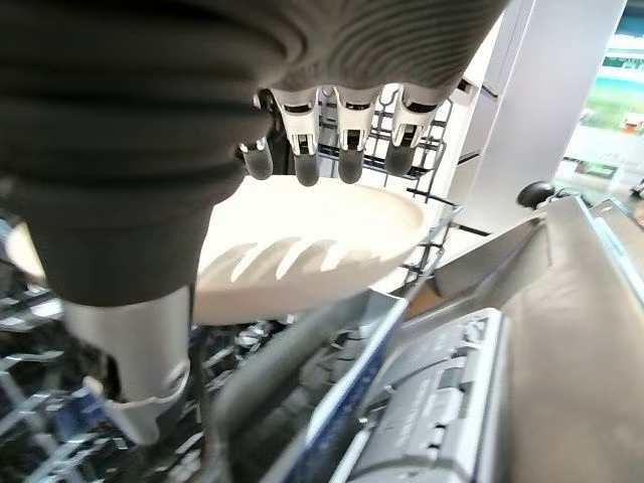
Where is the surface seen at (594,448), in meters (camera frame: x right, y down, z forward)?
(0.096, 0.064, 0.106)

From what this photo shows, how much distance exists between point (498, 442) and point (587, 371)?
0.158 ft

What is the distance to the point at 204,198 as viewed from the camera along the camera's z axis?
0.062 metres

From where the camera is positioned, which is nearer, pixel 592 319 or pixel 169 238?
pixel 169 238

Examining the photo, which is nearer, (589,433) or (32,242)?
(32,242)

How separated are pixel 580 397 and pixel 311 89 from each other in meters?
0.153

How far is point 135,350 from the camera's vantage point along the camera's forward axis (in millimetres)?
67

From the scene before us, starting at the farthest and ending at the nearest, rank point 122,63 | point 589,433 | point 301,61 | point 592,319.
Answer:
point 592,319, point 589,433, point 301,61, point 122,63

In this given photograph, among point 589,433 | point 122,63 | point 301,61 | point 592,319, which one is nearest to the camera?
point 122,63

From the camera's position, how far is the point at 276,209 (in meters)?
0.236

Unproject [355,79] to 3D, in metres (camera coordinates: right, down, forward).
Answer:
(0.012, -0.044, 0.079)

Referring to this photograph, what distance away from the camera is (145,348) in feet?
0.223

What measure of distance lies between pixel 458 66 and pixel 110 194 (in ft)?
0.276

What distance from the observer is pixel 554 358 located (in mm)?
151

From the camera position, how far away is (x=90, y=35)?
0.042 metres

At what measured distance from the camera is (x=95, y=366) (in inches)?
2.79

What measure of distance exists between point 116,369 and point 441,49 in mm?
99

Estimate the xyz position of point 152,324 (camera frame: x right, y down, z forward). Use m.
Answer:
(-0.032, 0.014, 0.066)

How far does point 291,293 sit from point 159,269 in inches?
1.78

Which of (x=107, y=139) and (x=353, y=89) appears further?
(x=353, y=89)

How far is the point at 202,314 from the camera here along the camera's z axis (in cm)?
9.4

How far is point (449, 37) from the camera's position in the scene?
6.7cm

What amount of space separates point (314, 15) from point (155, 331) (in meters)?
0.067
